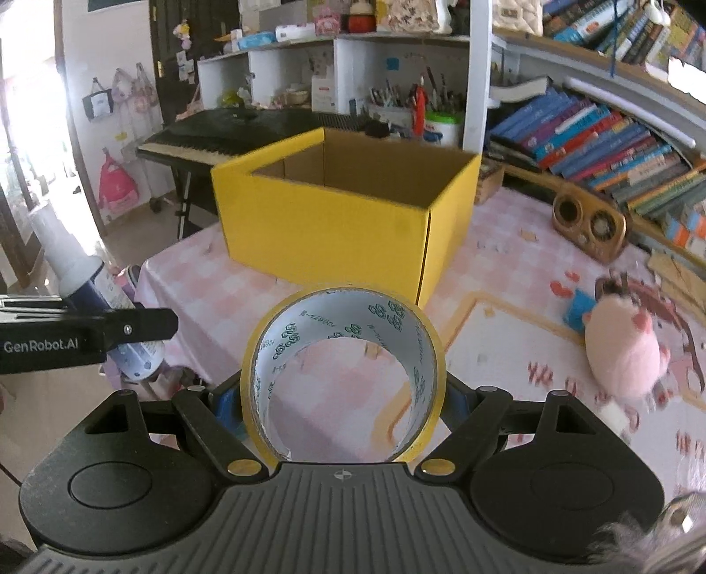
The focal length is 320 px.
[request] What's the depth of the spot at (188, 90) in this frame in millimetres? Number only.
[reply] 1603
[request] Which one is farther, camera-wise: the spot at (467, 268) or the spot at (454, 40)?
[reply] spot at (454, 40)
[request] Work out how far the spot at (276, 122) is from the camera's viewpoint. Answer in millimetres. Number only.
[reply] 807
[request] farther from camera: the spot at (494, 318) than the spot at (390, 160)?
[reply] no
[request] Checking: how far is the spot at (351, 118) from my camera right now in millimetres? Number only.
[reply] 743
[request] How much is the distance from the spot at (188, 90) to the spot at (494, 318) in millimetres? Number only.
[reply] 2130
